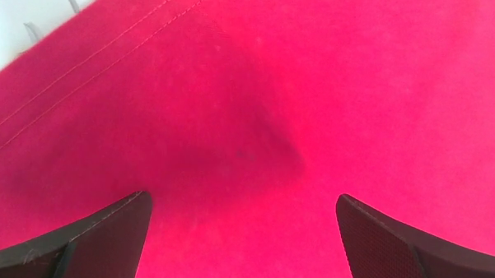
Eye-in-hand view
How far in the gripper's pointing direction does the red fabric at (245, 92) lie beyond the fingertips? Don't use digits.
three centimetres
